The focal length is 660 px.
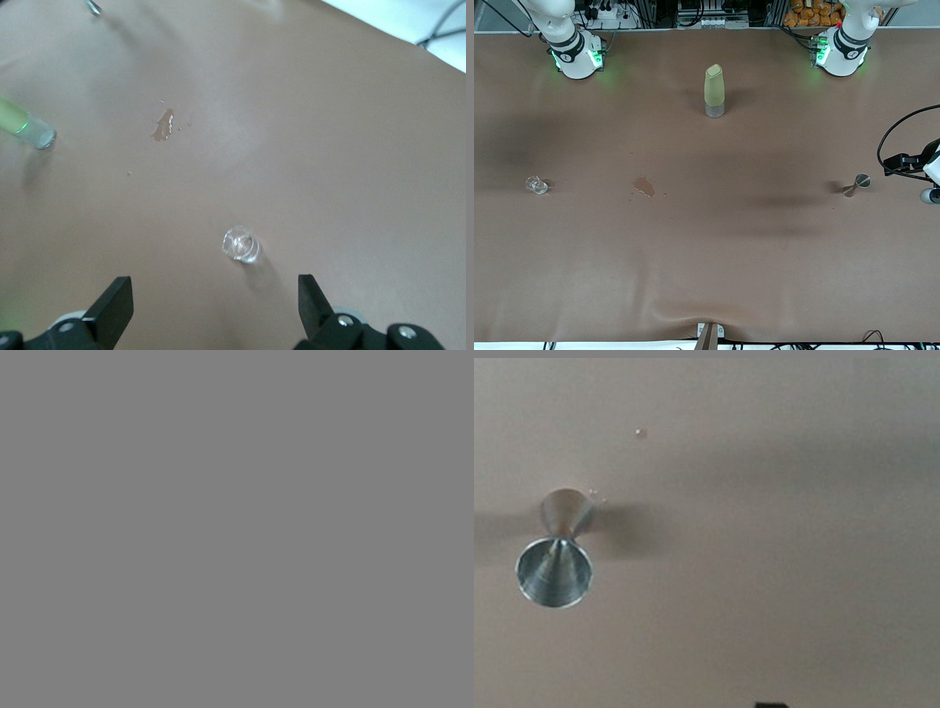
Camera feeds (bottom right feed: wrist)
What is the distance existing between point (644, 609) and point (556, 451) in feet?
0.49

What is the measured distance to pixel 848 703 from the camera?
1.992 ft

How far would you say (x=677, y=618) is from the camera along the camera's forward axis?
1.835 feet

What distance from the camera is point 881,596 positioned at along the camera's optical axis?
57.6 cm

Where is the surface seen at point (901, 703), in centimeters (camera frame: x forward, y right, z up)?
(61.3, 16.4, -14.6)

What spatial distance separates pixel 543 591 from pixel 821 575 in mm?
242

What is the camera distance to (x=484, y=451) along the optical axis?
48.9 centimetres

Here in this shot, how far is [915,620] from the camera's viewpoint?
0.59 metres

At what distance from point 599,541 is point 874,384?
242 mm

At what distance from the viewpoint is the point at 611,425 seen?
0.50 m

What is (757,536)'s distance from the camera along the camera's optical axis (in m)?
0.54

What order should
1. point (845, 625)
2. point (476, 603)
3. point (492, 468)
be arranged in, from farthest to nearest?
point (845, 625) → point (476, 603) → point (492, 468)

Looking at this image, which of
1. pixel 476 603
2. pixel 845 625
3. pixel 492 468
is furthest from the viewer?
pixel 845 625

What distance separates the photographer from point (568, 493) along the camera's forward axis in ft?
1.67

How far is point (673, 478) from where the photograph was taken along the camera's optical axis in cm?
51.7

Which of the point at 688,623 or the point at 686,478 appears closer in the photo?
the point at 686,478

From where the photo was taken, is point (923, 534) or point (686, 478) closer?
point (686, 478)

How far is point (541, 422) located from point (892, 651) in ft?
1.15

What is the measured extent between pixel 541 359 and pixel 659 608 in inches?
8.77

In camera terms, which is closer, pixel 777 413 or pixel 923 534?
pixel 777 413

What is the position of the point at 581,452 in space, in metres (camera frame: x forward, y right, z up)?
(0.500, -0.097, 0.062)

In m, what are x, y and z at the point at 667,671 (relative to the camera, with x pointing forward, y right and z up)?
(0.574, -0.035, -0.117)

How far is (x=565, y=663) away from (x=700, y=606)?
0.407 ft
